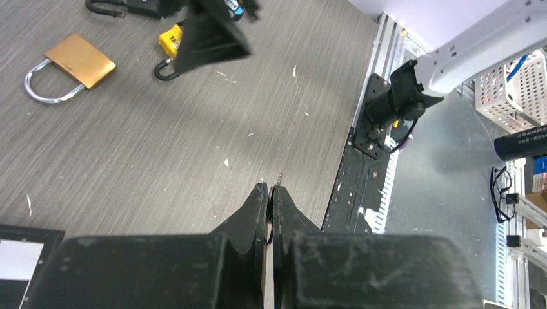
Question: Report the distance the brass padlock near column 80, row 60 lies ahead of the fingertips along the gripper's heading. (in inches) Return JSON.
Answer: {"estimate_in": 9.8}

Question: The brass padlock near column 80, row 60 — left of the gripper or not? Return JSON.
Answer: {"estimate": true}

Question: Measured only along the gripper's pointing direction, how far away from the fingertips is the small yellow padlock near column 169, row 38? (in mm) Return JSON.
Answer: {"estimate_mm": 322}

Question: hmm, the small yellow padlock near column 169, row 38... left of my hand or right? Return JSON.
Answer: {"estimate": "left"}

